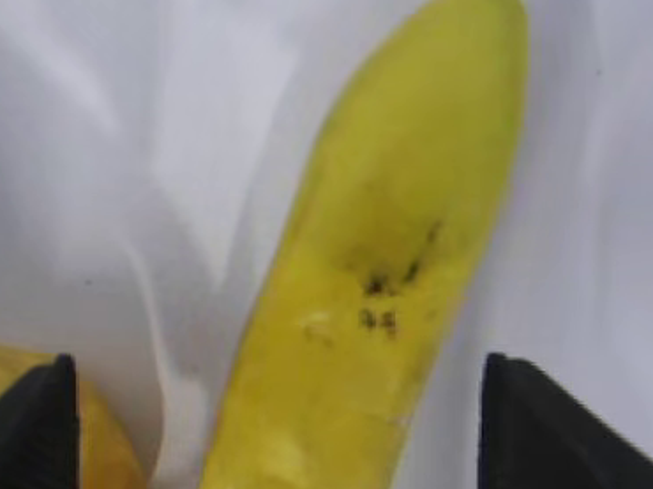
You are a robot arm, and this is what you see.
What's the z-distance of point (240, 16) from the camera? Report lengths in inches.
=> around 6.7 inches
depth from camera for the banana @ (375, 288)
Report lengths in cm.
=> around 13.7 centimeters
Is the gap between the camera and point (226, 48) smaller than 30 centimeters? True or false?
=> true
